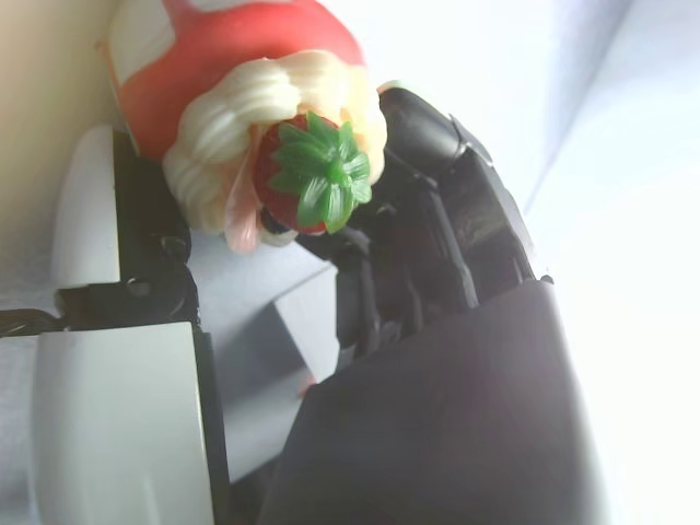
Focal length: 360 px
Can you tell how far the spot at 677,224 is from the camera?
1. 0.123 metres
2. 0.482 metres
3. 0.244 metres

3.

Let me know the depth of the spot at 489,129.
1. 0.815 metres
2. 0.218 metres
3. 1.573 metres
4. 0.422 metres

2.

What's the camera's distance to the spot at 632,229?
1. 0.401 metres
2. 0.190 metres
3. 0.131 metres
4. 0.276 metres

4.

